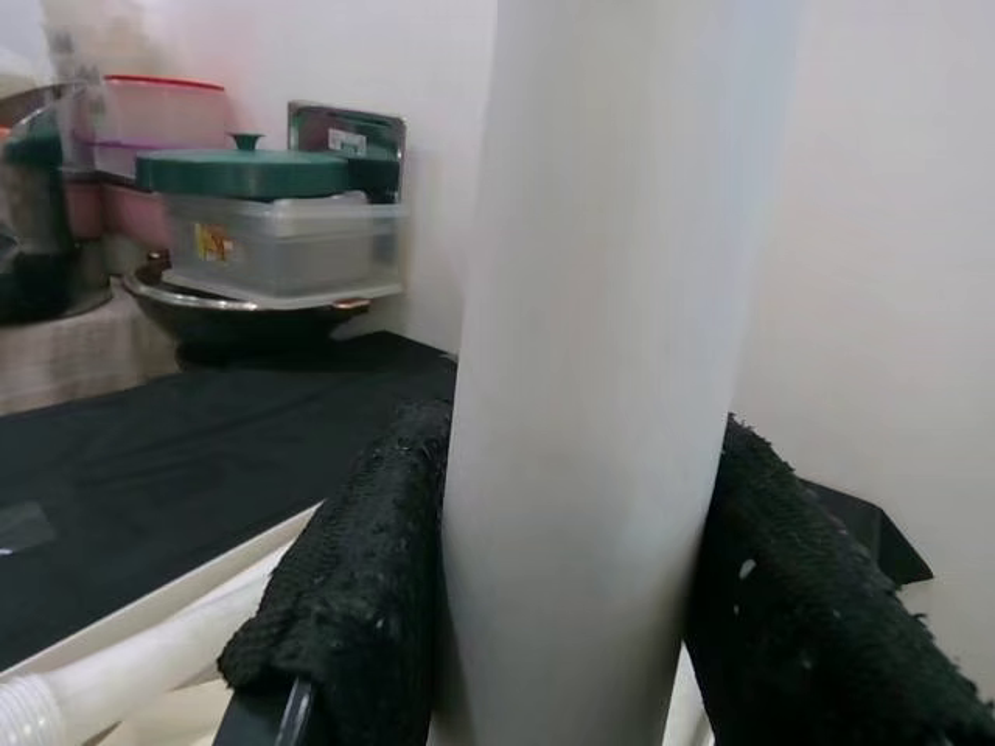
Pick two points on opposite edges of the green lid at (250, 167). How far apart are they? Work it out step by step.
Real size ≈ 25.3 cm
Edge pixels: (137, 167), (347, 167)
Apparent size = 347 − 137 = 210 px
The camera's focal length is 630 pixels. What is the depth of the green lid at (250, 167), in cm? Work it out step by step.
Depth = focal length × real size / apparent size = 630 × 25.3 / 210 = 75.9 cm
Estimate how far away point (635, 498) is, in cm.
6.3
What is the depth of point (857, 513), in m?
0.66
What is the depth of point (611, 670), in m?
0.07
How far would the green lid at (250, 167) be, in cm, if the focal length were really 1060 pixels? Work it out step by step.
Depth = focal length × real size / apparent size = 1060 × 25.3 / 210 = 127.7 cm
